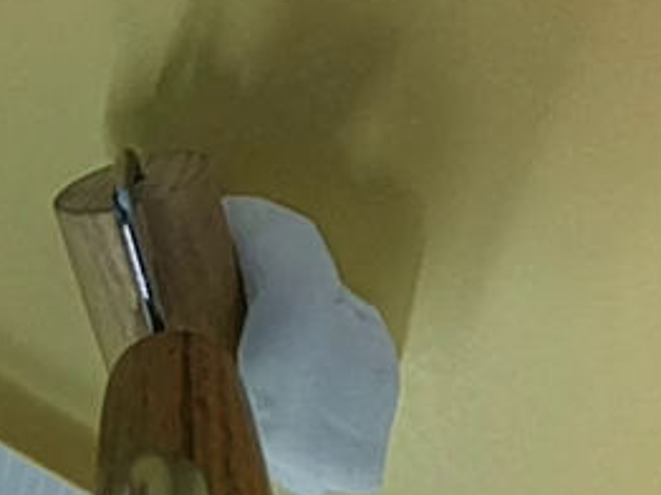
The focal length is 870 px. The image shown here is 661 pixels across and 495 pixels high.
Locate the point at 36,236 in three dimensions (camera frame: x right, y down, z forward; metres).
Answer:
(-0.065, -0.003, 0.186)

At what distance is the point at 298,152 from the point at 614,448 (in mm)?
97

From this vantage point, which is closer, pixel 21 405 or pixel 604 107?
pixel 604 107

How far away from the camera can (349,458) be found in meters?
0.170

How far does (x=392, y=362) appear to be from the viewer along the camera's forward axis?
0.175 m

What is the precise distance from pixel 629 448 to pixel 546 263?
50mm

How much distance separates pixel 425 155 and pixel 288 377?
0.051m

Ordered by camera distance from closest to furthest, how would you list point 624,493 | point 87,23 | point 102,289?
point 102,289, point 87,23, point 624,493

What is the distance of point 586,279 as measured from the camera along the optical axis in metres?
0.177

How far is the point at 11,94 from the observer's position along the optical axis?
175 mm

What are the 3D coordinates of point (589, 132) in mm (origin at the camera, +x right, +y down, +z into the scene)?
(51, -23, 167)

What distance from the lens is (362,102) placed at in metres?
0.169

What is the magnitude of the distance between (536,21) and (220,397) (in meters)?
0.095

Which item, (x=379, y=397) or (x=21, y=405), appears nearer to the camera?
(x=379, y=397)

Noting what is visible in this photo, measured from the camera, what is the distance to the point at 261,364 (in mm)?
155

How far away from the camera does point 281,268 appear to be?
15.8 cm

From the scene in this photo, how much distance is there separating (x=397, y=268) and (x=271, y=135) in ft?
0.124

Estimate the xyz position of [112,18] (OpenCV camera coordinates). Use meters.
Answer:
(-0.043, -0.047, 0.168)

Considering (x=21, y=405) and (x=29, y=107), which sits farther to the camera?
(x=21, y=405)

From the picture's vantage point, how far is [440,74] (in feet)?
0.544

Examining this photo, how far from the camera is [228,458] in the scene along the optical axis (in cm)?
10.5

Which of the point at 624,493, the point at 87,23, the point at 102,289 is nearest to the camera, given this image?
the point at 102,289
